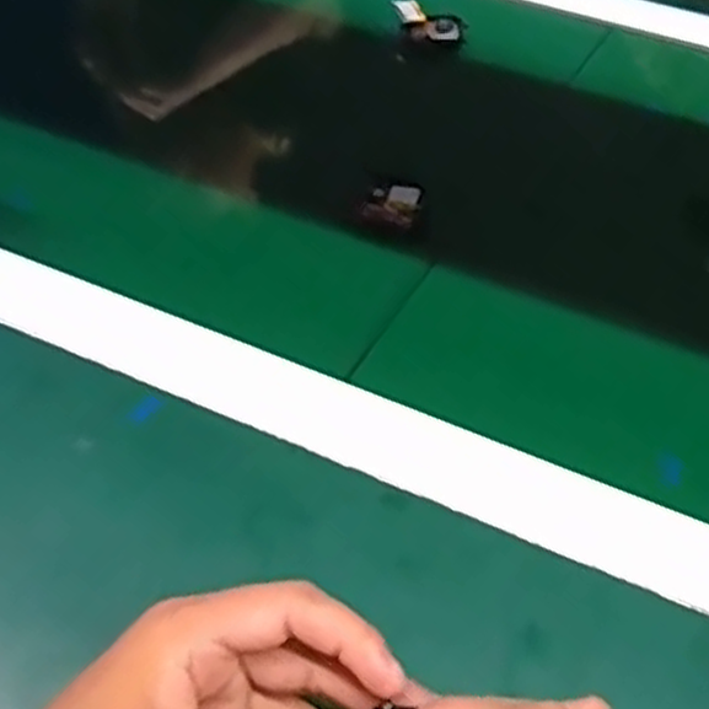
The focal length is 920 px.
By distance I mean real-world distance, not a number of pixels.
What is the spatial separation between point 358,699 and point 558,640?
101 millimetres

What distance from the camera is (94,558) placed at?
40.5 cm

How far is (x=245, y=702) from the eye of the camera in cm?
32.3

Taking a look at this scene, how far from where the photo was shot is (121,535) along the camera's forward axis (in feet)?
1.345

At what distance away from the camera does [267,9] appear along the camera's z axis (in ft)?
4.000

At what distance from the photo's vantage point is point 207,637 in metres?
0.298

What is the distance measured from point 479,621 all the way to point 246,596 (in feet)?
0.380

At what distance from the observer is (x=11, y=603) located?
1.307 feet

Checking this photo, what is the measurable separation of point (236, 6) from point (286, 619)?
1068mm

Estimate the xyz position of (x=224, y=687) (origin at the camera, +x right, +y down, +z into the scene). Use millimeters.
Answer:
(-39, 107, 313)

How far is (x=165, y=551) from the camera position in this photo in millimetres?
405

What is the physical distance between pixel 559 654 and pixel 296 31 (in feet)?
3.468

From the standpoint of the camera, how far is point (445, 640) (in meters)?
0.372

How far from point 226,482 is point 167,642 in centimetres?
12.9

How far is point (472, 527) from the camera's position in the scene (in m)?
0.400

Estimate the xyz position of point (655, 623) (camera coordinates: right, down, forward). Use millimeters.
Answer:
(123, 109, 364)

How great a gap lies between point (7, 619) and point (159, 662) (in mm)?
124

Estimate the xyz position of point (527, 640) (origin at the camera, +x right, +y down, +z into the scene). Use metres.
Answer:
(0.071, 0.114, 0.369)
